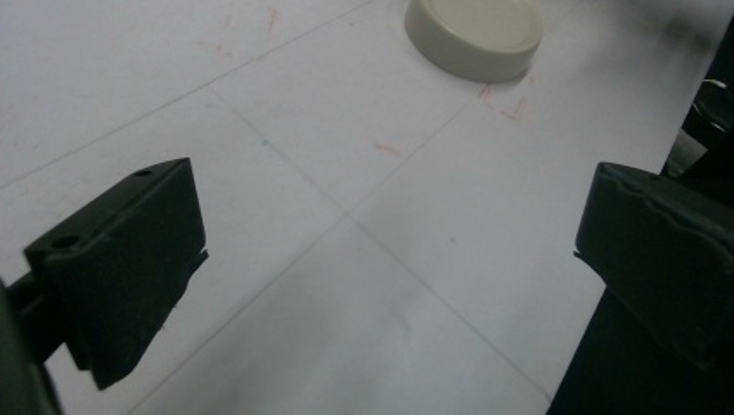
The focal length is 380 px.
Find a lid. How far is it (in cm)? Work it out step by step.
Pixel: (475, 33)
Edge pixels: (412, 41), (539, 41)
Apparent size = 539 - 412 = 127 px
Real size ≈ 7.5 cm
Depth = focal length × real size / apparent size = 380 × 7.5 / 127 = 22.4 cm
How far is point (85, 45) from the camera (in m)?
0.172
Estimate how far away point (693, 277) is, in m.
0.062
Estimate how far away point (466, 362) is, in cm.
14.3
